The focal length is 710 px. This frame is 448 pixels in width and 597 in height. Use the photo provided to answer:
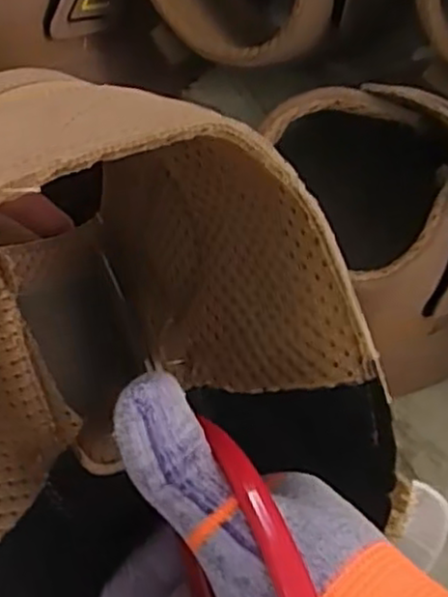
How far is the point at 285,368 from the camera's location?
0.229m

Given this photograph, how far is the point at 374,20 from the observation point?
397 millimetres

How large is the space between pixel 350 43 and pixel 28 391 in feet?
0.868

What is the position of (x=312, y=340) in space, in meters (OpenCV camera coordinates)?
(0.026, 0.012, 0.220)

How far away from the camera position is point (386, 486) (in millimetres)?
234

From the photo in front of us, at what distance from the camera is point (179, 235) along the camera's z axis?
25.2 cm

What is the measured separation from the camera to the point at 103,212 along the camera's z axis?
10.89 inches

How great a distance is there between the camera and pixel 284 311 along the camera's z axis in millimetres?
223

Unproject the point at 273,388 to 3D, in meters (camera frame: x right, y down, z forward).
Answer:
(0.015, 0.029, 0.232)

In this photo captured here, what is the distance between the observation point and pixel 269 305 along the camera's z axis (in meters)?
0.228

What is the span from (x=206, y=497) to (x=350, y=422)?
0.218ft

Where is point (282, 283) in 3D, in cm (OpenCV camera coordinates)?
(1.7, -0.5, 22.0)

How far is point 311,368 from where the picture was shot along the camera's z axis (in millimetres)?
223

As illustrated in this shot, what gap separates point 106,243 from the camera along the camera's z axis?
0.910 ft
